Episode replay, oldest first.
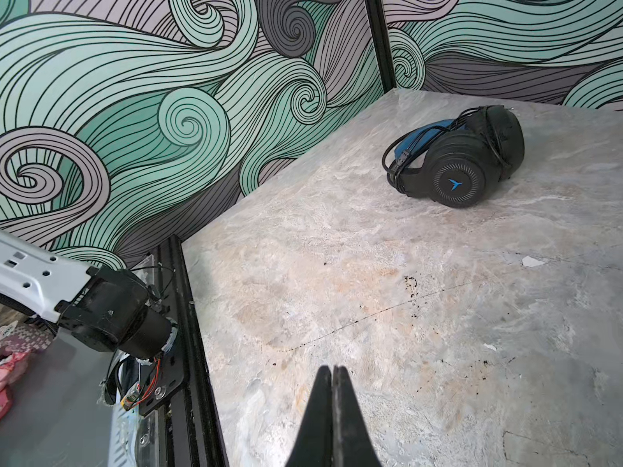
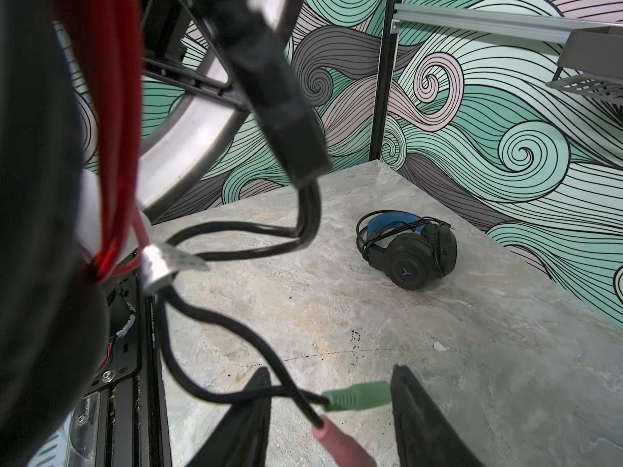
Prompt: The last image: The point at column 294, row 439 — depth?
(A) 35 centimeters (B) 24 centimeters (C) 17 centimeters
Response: (A)

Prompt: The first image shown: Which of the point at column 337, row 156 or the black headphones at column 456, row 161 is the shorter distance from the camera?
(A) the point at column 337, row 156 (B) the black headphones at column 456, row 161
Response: (B)

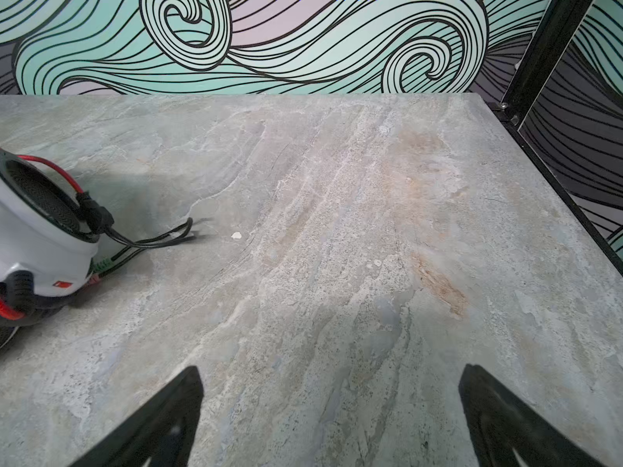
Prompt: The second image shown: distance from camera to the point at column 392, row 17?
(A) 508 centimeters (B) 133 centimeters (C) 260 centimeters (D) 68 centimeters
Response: (D)

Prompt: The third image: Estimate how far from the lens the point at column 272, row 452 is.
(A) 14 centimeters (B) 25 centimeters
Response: (A)

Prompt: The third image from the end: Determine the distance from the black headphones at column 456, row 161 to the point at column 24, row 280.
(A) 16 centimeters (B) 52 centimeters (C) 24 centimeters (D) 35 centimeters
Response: (B)

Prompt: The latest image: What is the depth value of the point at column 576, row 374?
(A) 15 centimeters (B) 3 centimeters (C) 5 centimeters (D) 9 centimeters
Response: (A)

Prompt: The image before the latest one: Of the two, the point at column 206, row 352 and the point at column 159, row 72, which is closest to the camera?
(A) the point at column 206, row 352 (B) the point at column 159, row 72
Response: (B)

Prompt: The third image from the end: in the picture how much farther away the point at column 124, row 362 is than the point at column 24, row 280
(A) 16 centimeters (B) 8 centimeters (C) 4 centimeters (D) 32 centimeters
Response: (A)

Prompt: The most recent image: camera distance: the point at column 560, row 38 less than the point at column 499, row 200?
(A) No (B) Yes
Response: (A)

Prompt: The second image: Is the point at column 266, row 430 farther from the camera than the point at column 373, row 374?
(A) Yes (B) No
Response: (B)

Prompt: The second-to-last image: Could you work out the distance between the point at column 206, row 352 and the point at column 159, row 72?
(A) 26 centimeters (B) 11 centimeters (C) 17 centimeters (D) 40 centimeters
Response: (D)

